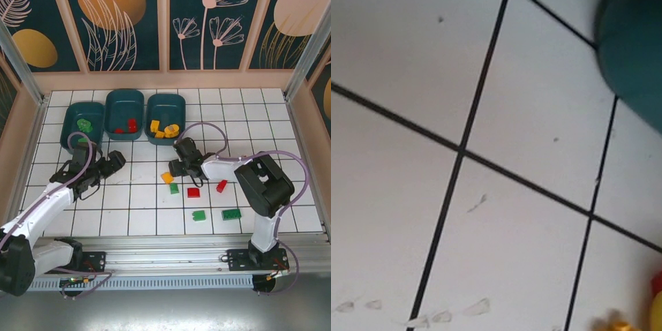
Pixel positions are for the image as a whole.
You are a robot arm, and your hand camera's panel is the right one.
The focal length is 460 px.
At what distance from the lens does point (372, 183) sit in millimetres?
195

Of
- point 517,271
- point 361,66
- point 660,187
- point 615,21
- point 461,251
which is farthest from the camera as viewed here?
point 660,187

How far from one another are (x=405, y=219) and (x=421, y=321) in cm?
4.8

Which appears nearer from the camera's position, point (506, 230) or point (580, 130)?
point (506, 230)

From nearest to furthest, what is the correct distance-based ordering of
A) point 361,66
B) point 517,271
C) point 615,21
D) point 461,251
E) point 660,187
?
point 361,66 → point 461,251 → point 517,271 → point 615,21 → point 660,187

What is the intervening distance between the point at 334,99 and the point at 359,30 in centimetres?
3.4

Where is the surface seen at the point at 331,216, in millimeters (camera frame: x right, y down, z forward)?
(-68, 21, 182)

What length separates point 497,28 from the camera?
247mm

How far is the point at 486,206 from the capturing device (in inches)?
9.15

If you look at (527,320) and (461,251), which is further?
(527,320)

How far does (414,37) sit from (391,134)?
0.159 feet

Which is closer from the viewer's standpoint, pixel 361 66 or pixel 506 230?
pixel 361 66

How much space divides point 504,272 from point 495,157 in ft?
0.20

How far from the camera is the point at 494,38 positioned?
24.5cm

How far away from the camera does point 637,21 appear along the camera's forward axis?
0.26 m

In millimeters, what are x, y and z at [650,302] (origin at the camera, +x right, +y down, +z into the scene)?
(101, 91, 311)

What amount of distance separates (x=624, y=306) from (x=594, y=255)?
0.04 metres

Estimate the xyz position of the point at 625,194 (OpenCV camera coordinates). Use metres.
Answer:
(0.082, 0.019, 0.304)

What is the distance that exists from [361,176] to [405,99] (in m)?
0.04

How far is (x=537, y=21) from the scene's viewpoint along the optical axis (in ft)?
0.87

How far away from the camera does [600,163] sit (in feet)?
0.95

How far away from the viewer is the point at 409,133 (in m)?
0.21

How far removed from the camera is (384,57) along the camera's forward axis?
0.667ft
